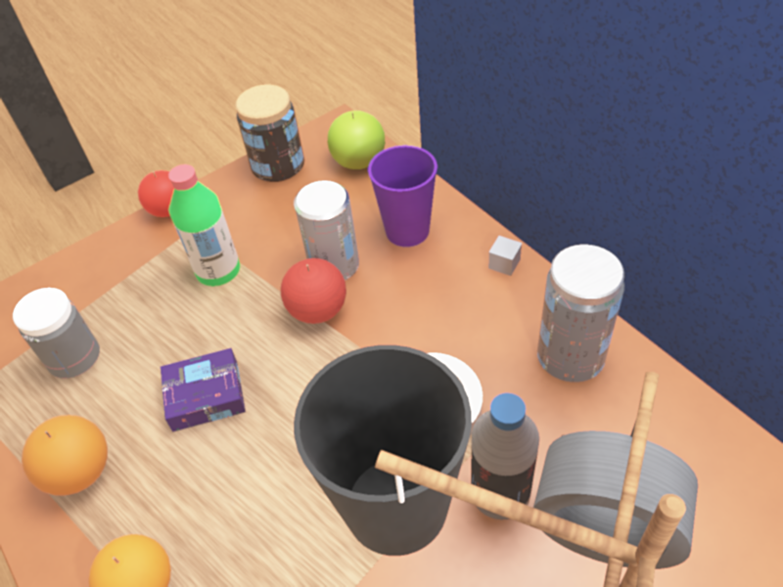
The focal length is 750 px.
1. I want to know how far the box at (202,389) is from the cup at (404,204). Round it. Don't use digits.
Thirty-two centimetres
2. Does the jar at (270,133) appear deeper in the image than the box at (202,389)?
Yes
3. Is the cup at (404,204) out past 60 centimetres from the camera?
Yes
